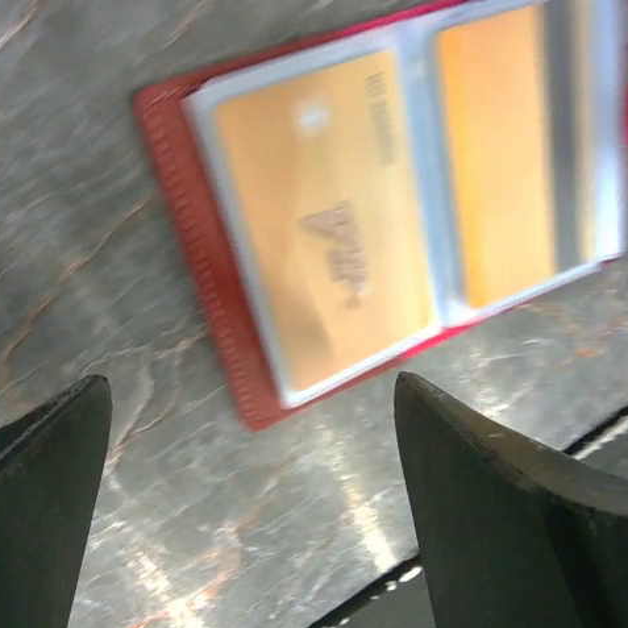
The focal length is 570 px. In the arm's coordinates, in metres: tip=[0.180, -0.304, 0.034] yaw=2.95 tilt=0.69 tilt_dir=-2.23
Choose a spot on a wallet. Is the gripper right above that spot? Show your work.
Wallet: at (390, 157)
Spot straight below the gripper: (224, 361)
Gap right in the picture: about 0.046 m
Gap up in the picture: about 0.058 m
Picture right, in the arm's axes = (cos(yaw), sin(yaw)) = (cos(2.95), sin(2.95)) = (-0.982, 0.190)
Picture up, in the arm's axes = (-sin(yaw), cos(yaw)) = (-0.190, -0.982)
Move = gap right * picture right + gap up * picture up = 0.046 * (-0.982, 0.190) + 0.058 * (-0.190, -0.982) = (-0.056, -0.048) m
Target = tip + move = (0.180, -0.304) + (-0.056, -0.048) = (0.124, -0.352) m
Length of the move = sqrt((-0.056)^2 + (-0.048)^2) = 0.074 m
Lined up (within 0.02 m)? 0.074 >= 0.02, so no
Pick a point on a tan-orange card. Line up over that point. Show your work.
Tan-orange card: at (312, 134)
Spot straight below the gripper: (224, 361)
Gap right in the picture: about 0.021 m
Gap up in the picture: about 0.063 m
Picture right, in the arm's axes = (cos(yaw), sin(yaw)) = (cos(2.95), sin(2.95)) = (-0.982, 0.190)
Picture up, in the arm's axes = (-sin(yaw), cos(yaw)) = (-0.190, -0.982)
Move = gap right * picture right + gap up * picture up = 0.021 * (-0.982, 0.190) + 0.063 * (-0.190, -0.982) = (-0.033, -0.058) m
Target = tip + move = (0.180, -0.304) + (-0.033, -0.058) = (0.147, -0.362) m
Length of the move = sqrt((-0.033)^2 + (-0.058)^2) = 0.067 m
Lined up before the move (within 0.02 m)? 0.067 >= 0.02, so no
